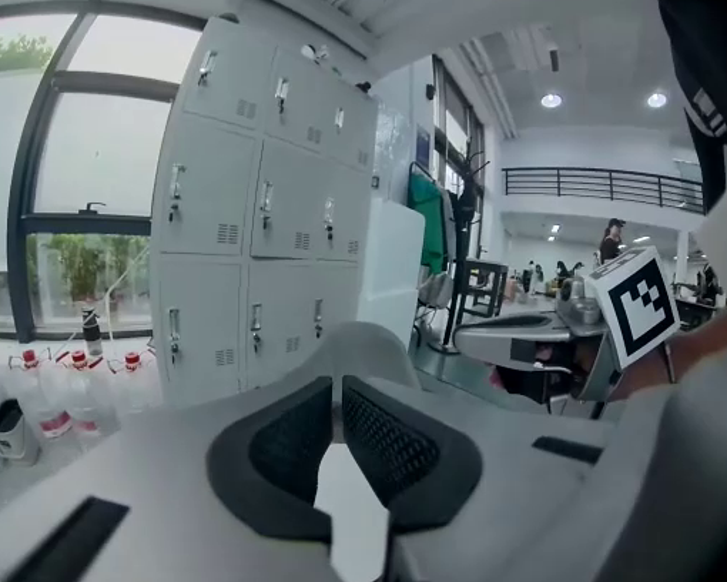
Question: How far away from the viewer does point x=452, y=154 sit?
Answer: About 361.6cm.

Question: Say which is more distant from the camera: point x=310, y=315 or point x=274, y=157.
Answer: Point x=310, y=315.

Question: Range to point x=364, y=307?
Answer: About 117.7cm.

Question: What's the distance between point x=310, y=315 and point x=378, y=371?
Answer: About 44.0cm.

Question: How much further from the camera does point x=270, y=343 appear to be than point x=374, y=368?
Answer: About 16.9cm.

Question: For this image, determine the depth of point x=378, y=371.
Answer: About 65.4cm.

